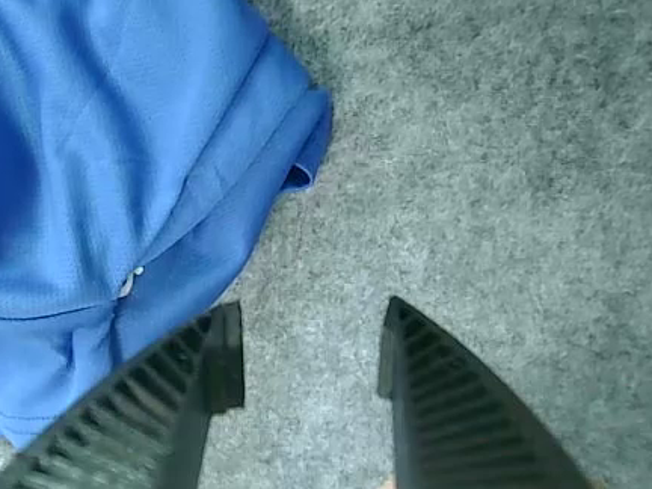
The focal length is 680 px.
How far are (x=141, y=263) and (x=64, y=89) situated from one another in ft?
0.184

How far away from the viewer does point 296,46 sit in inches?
8.75

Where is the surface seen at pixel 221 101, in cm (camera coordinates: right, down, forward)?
(-3.0, -4.1, 19.2)

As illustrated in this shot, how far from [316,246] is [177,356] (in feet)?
0.414

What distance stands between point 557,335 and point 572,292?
0.053 feet

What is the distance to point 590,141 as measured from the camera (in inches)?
8.86

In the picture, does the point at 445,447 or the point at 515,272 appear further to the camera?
the point at 515,272

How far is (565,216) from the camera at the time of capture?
23.1 centimetres

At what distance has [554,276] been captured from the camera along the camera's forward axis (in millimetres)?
236

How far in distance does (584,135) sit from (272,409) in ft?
0.470

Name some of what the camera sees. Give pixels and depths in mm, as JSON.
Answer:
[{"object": "blue shirt", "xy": [27, 130], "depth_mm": 196}]

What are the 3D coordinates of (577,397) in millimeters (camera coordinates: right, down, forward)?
(86, 52, 245)

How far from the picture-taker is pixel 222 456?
258 millimetres

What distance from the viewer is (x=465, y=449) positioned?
9.3 cm

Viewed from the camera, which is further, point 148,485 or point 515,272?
point 515,272

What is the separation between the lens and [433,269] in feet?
0.778

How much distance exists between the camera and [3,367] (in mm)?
217

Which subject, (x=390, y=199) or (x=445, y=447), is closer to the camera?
(x=445, y=447)
